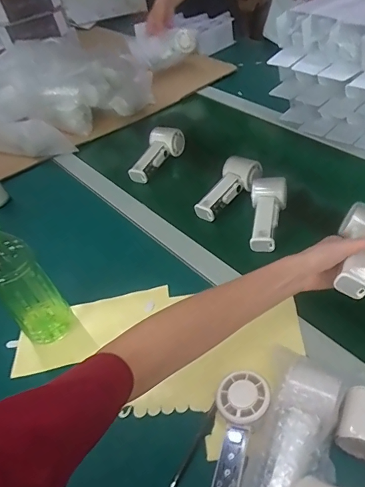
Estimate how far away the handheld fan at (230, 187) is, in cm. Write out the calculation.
Opposite edges: (250, 159), (204, 220)
Physical size ≈ 14.1 cm
Size in pixels = sqrt((250 - 204)^2 + (220 - 159)^2) = 76 px
Focal length ≈ 410 px
Distance from the camera = focal length * physical size / size in pixels = 410 * 14.1 / 76 = 76.1 cm
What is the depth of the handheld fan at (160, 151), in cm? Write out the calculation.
Opposite edges: (174, 127), (142, 183)
Physical size ≈ 13.7 cm
Size in pixels = sqrt((174 - 142)^2 + (183 - 127)^2) = 64 px
Distance from the camera = focal length * physical size / size in pixels = 410 * 13.7 / 64 = 87.8 cm
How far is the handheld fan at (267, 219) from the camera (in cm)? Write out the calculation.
Opposite edges: (268, 177), (267, 252)
Physical size ≈ 12.9 cm
Size in pixels = sqrt((268 - 267)^2 + (252 - 177)^2) = 75 px
Distance from the camera = focal length * physical size / size in pixels = 410 * 12.9 / 75 = 70.5 cm
